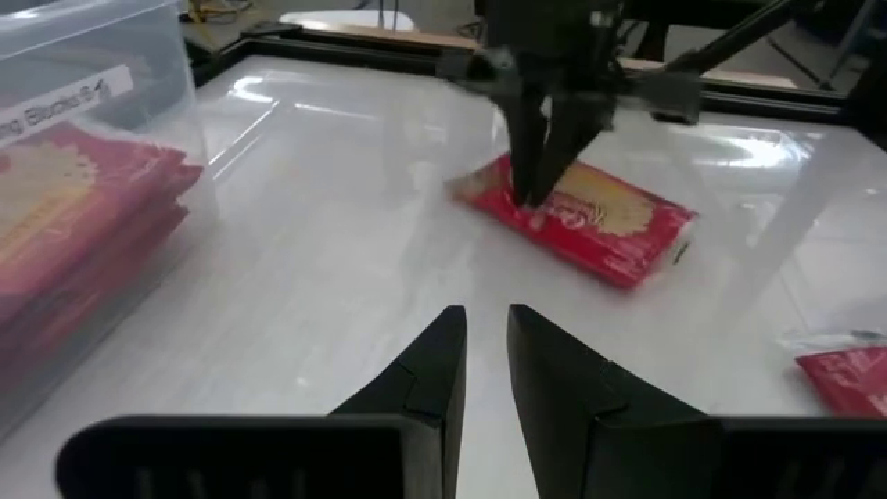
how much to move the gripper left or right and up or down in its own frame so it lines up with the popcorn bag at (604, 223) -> 0.096 meters to the right, then 0.029 meters down
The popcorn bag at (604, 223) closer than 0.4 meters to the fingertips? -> yes
